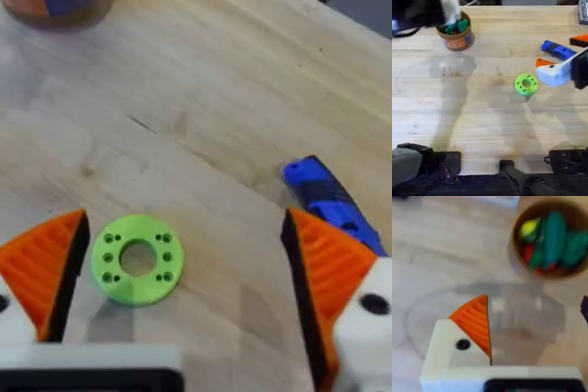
Can you see whether the blue screwdriver at (329, 207) or the point at (275, 30) is farther from the camera?
Answer: It would be the point at (275, 30).
Check whether the point at (176, 330) lies at a greater depth than the point at (287, 28).
Answer: Nope
How much distance separates the camera from the point at (202, 122)?
Answer: 0.469 m, roughly.
Quick one: depth of the point at (198, 247)?
Answer: I'd say 0.419 m.
Tell me if the point at (246, 317) is nearer to the camera than 0.9 m.
Answer: Yep
how far away is the point at (106, 330) from the blue screwdriver at (329, 207)
Answer: My estimate is 0.256 m.
Under 0.8 m from the camera, the point at (106, 330)?
Answer: Yep
